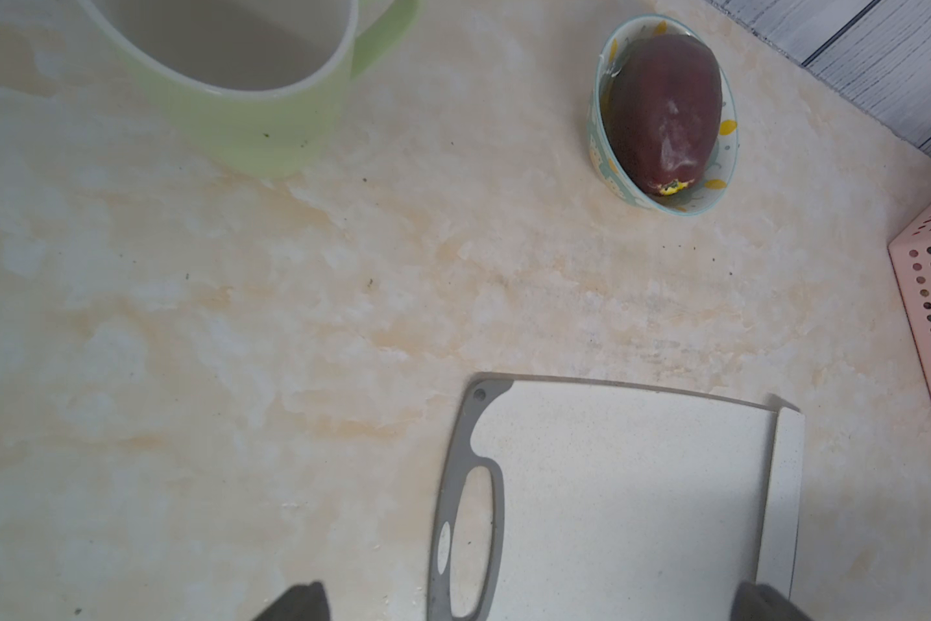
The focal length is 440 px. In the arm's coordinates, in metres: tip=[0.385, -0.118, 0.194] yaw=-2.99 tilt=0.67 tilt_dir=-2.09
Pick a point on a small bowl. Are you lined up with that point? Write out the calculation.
Small bowl: pixel (690, 201)
Going straight down, the gripper lands at: (378, 447)
Error right in the picture ≈ 0.199 m
Error up in the picture ≈ 0.149 m
Picture right, in the arm's axes = (cos(yaw), sin(yaw)) = (cos(-2.99), sin(-2.99)) = (-0.989, -0.151)
Picture up, in the arm's axes = (-sin(yaw), cos(yaw)) = (0.151, -0.989)
Move = error right × picture right + error up × picture up = 0.199 × (-0.989, -0.151) + 0.149 × (0.151, -0.989) = (-0.174, -0.177) m
Target = tip + move = (0.385, -0.118) + (-0.174, -0.177) = (0.211, -0.295) m
Length of the move = √((-0.174)² + (-0.177)²) = 0.248 m
Lined up (within 0.02 m)? 0.248 ≥ 0.02, so no
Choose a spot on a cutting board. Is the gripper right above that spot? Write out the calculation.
Cutting board: pixel (638, 485)
Going straight down, the gripper lands at: (378, 447)
Error right in the picture ≈ 0.193 m
Error up in the picture ≈ -0.043 m
Picture right, in the arm's axes = (cos(yaw), sin(yaw)) = (cos(-2.99), sin(-2.99)) = (-0.989, -0.151)
Picture up, in the arm's axes = (-sin(yaw), cos(yaw)) = (0.151, -0.989)
Move = error right × picture right + error up × picture up = 0.193 × (-0.989, -0.151) + (-0.043) × (0.151, -0.989) = (-0.197, 0.013) m
Target = tip + move = (0.385, -0.118) + (-0.197, 0.013) = (0.188, -0.105) m
Length of the move = √((-0.197)² + 0.013²) = 0.197 m
Lined up (within 0.02 m)? 0.197 ≥ 0.02, so no
